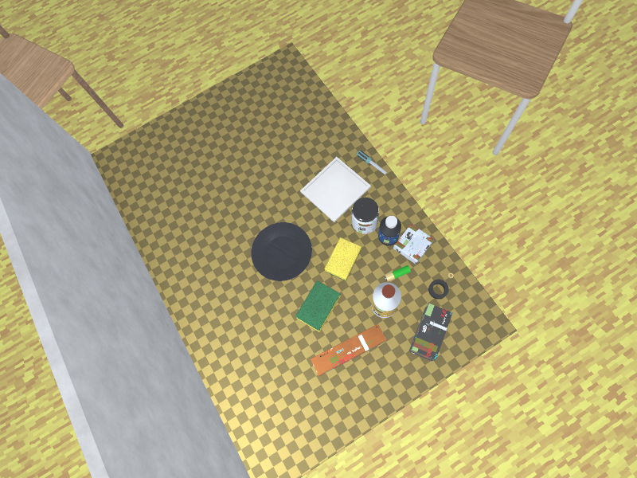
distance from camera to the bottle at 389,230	1.15 m.
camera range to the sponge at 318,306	1.17 m.
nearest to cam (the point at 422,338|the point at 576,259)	The point at 422,338.
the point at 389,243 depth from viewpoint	1.22 m.
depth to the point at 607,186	2.00 m.
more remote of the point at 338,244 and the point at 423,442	The point at 423,442.
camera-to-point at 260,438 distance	1.11 m.
